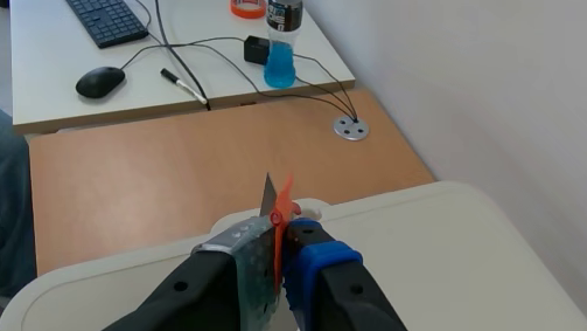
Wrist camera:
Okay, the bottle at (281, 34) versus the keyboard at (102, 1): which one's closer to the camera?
bottle
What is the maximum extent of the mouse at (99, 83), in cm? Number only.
9.6
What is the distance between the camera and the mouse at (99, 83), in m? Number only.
0.879
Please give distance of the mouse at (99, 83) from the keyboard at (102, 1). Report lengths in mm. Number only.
320
